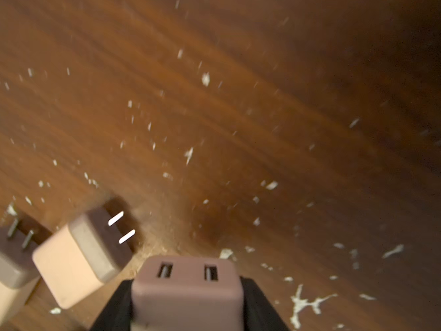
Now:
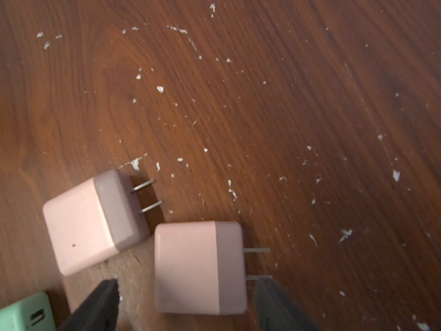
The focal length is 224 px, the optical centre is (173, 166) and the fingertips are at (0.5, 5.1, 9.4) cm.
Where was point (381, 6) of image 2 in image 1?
out of view
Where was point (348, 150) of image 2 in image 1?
[162, 84]
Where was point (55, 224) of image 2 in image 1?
out of view
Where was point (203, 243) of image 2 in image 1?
[67, 245]
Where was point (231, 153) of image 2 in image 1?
[75, 151]
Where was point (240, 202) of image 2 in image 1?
[102, 185]
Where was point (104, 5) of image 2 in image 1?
out of view
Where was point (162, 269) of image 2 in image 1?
[50, 281]
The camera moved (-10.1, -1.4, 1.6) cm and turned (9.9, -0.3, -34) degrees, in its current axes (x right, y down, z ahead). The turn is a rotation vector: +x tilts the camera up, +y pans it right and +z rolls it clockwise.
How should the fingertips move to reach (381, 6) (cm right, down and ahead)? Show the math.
Match in image 1: out of view, so can't triangulate
Depth by eye: about 17.1 cm
Right of the camera: about 15.9 cm
Down from the camera: about -11.5 cm
Offset = (right, down, depth) - fingertips = (15.9, -11.5, 17.1) - (0.5, 5.1, 9.4) = (15.4, -16.6, 7.7) cm
Would closing now pinch that exact spot? no
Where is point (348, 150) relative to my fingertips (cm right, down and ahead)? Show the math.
Match in image 1: (162, 84)
Lens distortion: small
Corrected for the turn = (162, 84) rotated by (-9.9, 0.3, 34) degrees = (198, 131)
Parallax in x = 198 - 348 = -150 px
Pixels from centre = 198 - 173 = 25 px
Depth = (focal length * move right - pixels from centre * move ahead) / parallax = (224 * (-10.1) - 25 * 1.6) / (-150) = (-2262.4 - 40) / (-150) = -2302.4 / (-150) = 15.3 cm
Right of the camera = (x - centre x) * depth / focal length = (348 - 173) * 15.3 / 224 = 12.0 cm
Down from the camera = (y - centre y) * depth / focal length = (150 - 166) * 15.3 / 224 = -1.1 cm
Offset = (right, down, depth) - fingertips = (12.0, -1.1, 15.3) - (0.5, 5.1, 9.4) = (11.5, -6.2, 5.9) cm
Would closing now pinch that exact spot? no
